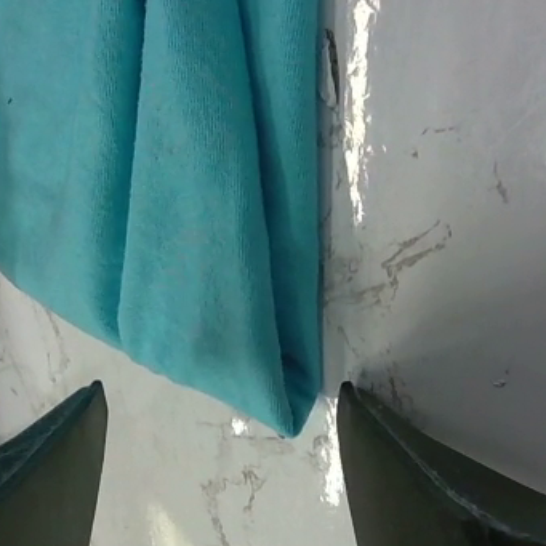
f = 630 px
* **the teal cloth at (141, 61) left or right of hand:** Left.
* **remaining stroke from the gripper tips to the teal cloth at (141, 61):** 5 centimetres.
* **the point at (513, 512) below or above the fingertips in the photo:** Below.
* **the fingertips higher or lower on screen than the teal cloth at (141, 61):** Lower.
